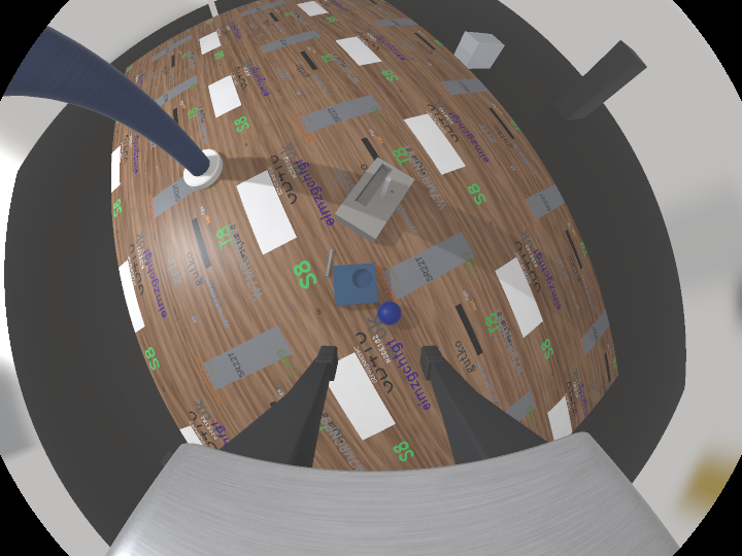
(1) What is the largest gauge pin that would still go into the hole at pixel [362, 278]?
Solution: 3.2cm
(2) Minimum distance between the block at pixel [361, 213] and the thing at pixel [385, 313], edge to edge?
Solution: 10.3cm
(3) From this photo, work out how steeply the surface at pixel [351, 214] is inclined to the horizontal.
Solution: 0°
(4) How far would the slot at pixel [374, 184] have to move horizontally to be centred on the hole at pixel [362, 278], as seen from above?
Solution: 16.7cm
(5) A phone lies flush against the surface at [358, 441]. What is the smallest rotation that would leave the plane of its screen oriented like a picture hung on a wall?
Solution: 90°
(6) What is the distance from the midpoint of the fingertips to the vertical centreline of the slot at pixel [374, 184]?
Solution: 24.2cm
